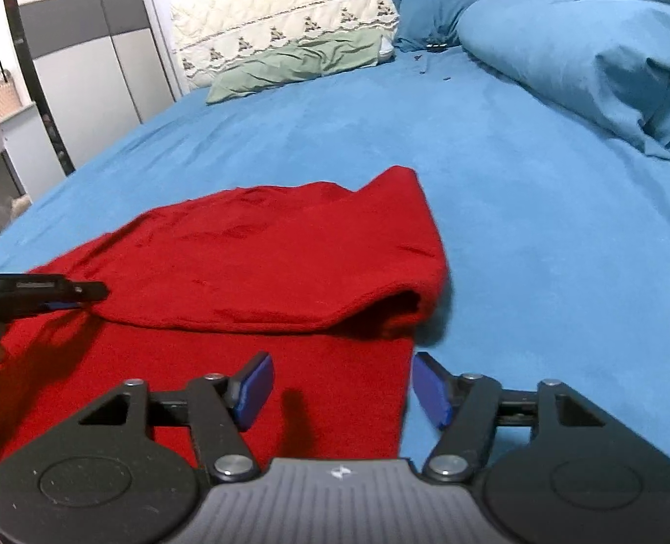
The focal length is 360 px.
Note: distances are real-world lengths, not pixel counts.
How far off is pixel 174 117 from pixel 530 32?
43.68 inches

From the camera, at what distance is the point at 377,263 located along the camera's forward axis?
234 millimetres

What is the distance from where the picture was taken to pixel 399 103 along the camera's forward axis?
594 millimetres

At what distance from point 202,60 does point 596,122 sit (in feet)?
5.645

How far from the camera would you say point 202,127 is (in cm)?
83.6

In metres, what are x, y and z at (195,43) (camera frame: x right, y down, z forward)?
(-0.683, -1.122, 1.425)

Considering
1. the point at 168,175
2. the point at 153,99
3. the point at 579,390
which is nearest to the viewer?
the point at 579,390

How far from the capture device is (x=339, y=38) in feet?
3.511

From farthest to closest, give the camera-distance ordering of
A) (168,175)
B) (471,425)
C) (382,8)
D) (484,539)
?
(382,8), (168,175), (471,425), (484,539)

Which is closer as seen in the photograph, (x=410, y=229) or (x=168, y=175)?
(x=410, y=229)

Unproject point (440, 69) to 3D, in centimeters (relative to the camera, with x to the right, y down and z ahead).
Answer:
(27.8, -54.5, 83.7)

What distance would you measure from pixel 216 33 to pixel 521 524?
188.4 cm

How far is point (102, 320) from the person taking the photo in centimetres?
27.4

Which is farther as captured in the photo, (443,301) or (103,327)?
(103,327)

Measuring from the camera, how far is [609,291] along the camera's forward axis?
0.182 m

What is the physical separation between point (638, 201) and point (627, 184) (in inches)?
1.14

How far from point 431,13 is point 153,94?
4.548ft

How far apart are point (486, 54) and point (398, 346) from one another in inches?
29.02

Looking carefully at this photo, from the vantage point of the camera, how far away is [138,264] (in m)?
0.329

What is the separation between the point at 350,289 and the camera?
22.1cm

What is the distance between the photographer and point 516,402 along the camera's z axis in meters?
0.084

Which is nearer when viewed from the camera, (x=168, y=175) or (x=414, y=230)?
(x=414, y=230)

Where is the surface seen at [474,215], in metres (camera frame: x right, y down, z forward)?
(0.111, -0.045, 0.274)
